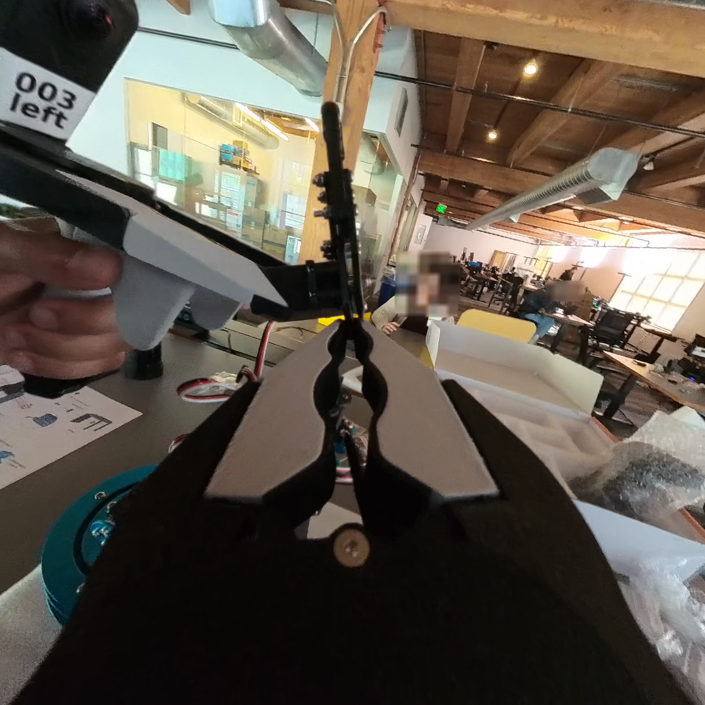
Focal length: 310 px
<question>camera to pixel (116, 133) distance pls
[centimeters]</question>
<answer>about 436.3 cm</answer>
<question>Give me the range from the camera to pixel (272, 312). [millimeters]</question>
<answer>about 126 mm</answer>
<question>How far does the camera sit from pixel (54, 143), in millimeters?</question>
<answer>about 158 mm</answer>
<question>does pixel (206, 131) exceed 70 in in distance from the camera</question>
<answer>yes</answer>
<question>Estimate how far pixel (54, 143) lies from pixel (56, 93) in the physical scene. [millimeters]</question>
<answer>about 22 mm</answer>
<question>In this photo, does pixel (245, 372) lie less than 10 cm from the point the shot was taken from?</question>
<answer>no</answer>
